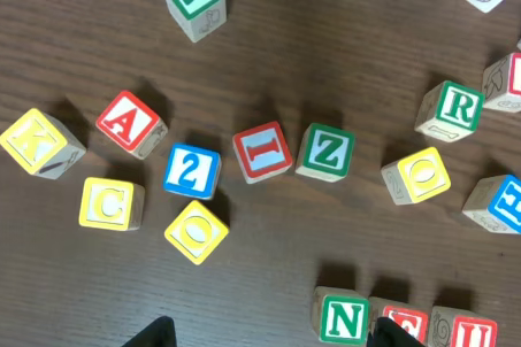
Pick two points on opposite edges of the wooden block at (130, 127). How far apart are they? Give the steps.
Physical span ≈ 3.0 cm
Edge pixels: (117, 144), (148, 107)
Span in pixels = √((148 − 117)² + (144 − 107)²) = 48 px
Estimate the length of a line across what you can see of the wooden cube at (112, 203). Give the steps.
Physical span ≈ 2.9 cm
Edge pixels: (109, 228), (115, 180)
Span in pixels = √((115 − 109)² + (228 − 180)²) = 48 px
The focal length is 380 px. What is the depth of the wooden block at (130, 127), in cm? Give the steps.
Depth = focal length × physical span ÷ span in pixels = 380 × 3.0 ÷ 48 = 23.8 cm
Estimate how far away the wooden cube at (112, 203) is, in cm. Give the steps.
Depth = focal length × physical span ÷ span in pixels = 380 × 2.9 ÷ 48 = 23.0 cm
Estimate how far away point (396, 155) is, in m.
0.274
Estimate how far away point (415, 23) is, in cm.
27.9
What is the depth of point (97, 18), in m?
0.259
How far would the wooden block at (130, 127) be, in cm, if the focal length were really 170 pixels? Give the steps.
Depth = focal length × physical span ÷ span in pixels = 170 × 3.0 ÷ 48 = 10.6 cm
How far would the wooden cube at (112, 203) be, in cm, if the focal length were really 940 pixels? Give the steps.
Depth = focal length × physical span ÷ span in pixels = 940 × 2.9 ÷ 48 = 56.8 cm
